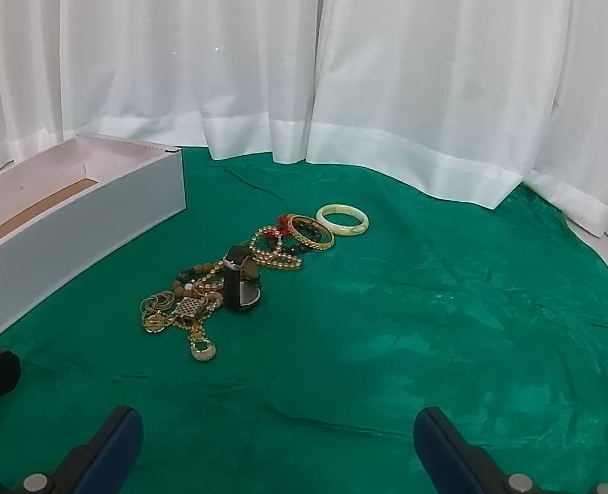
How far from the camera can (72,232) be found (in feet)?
1.14

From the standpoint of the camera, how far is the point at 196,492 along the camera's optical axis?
188mm

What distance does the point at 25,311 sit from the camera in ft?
1.01

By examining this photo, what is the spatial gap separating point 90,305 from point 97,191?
0.14m

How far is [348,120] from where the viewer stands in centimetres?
65.9

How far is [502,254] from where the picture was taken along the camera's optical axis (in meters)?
0.49

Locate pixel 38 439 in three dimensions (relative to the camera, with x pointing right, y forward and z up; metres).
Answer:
(-0.217, 0.189, -0.147)

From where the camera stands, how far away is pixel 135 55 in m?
0.64

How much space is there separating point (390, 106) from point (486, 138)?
0.634 ft

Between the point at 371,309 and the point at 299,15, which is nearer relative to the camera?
the point at 371,309

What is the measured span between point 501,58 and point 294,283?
22.11 inches

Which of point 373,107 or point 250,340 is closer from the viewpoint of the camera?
point 250,340

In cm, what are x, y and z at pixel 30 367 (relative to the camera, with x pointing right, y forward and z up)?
(-26.4, 24.4, -10.5)

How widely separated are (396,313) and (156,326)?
0.819 feet

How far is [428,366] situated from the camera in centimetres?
30.1

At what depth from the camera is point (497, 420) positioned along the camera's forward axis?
25.1 cm

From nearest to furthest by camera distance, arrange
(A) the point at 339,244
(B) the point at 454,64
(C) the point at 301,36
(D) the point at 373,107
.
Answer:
(A) the point at 339,244 < (B) the point at 454,64 < (C) the point at 301,36 < (D) the point at 373,107

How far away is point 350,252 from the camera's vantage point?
447 millimetres

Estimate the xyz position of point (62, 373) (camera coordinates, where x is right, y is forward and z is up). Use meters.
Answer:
(-0.221, 0.247, -0.107)

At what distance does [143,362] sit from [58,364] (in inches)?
3.54

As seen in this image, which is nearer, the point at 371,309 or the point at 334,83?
the point at 371,309

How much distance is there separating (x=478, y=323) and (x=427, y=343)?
0.08m

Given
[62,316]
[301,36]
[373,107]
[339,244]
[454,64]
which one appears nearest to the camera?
[62,316]
